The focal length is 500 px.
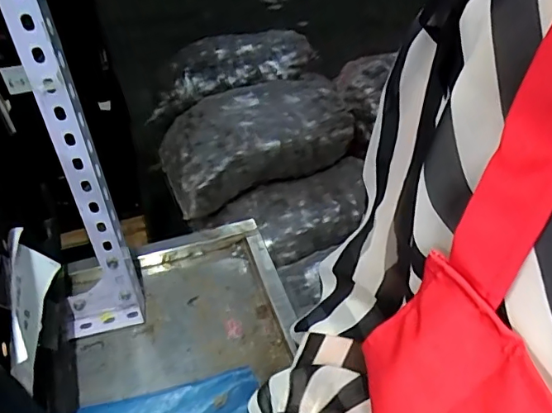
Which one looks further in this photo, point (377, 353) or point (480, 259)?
point (377, 353)

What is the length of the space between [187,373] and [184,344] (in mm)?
30

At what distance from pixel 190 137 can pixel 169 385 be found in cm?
91.2

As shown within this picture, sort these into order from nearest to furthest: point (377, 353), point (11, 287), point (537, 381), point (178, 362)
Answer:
point (537, 381) → point (377, 353) → point (11, 287) → point (178, 362)

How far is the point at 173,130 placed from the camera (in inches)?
52.91

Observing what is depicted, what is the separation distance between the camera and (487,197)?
199 millimetres

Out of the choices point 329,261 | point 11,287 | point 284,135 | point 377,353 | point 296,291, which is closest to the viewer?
point 377,353

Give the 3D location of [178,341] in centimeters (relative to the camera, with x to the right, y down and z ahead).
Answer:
(-10.2, 14.2, 52.6)

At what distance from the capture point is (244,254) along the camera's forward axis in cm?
60.9

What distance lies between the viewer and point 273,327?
21.11 inches

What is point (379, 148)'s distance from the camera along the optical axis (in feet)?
0.97

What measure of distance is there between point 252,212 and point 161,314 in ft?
2.65

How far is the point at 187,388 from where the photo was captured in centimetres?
47.9

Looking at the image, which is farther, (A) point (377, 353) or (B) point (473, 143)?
(A) point (377, 353)

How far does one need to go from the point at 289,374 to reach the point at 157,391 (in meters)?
0.20

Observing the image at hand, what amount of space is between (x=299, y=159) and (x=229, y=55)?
16.67 inches

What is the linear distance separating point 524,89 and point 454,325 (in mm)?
103

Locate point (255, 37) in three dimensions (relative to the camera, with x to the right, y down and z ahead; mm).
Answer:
(-63, -522, 1547)

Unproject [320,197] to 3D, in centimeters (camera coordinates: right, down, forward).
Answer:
(12.1, -2.6, 136.6)

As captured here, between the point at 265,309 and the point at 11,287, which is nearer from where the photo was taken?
the point at 11,287

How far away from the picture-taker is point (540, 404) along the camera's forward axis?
7.06 inches

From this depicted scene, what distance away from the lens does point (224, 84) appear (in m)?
1.52

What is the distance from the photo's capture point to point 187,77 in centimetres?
149.0
